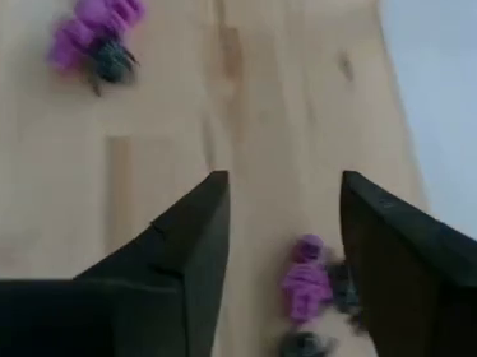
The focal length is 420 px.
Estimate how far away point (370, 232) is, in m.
0.086
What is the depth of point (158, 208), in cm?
17.2
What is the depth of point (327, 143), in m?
0.209
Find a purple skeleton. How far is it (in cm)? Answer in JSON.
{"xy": [305, 282], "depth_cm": 16.9}
